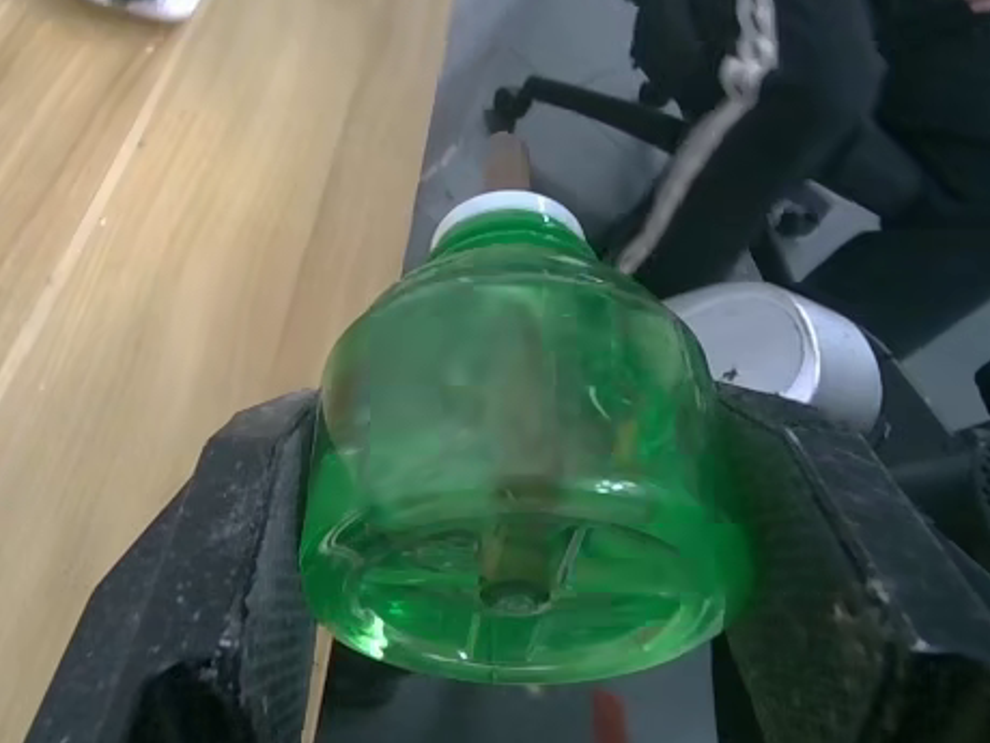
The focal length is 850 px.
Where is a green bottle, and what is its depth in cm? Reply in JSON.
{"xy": [517, 522], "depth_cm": 7.2}
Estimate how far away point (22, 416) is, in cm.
21.3
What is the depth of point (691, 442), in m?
0.080
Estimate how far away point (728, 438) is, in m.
0.084
